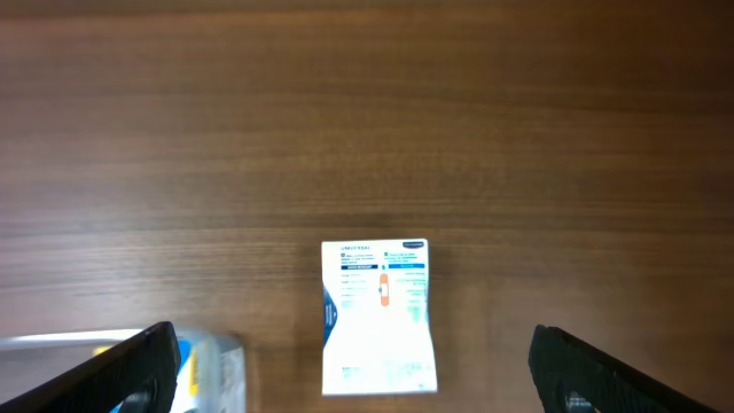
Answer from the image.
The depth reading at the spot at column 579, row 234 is 32.7 centimeters.
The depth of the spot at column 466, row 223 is 32.8 centimeters.
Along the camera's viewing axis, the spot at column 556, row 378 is 8.3 centimeters out.
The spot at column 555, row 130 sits 35.5 centimeters from the camera.
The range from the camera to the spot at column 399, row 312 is 26.7 centimeters.
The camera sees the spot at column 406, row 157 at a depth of 34.4 centimeters.
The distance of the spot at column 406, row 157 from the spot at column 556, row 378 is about 27.3 centimeters.
